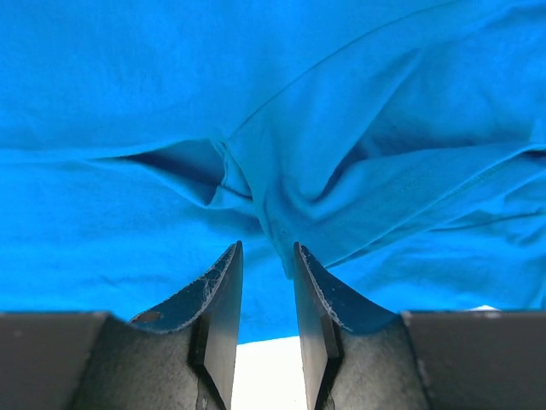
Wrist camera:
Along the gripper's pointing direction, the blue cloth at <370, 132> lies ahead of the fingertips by 5.9 cm.
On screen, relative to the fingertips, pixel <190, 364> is lower.
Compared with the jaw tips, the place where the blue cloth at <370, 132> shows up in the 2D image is higher.
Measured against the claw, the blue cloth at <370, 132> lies right.
